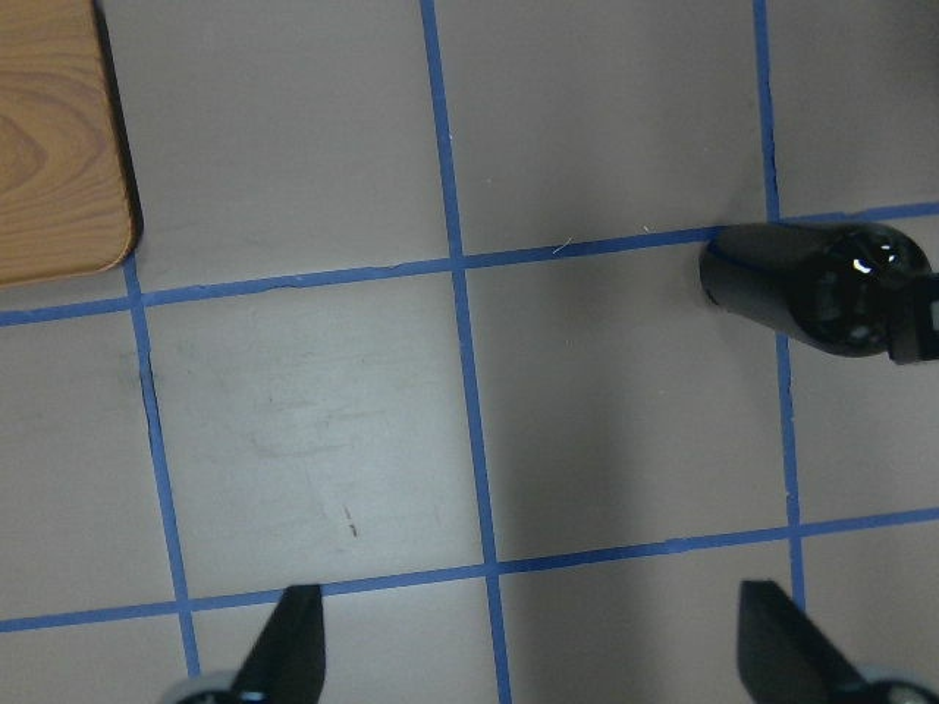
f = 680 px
According to the wrist camera, the bottle @ (806, 288) sits relative to the claw's center line at 7.1cm up.
The bottle @ (806, 288) is at a depth of 36.1cm.
The side-to-side move that centers the gripper on the bottle @ (806, 288) is 16.4cm to the right.
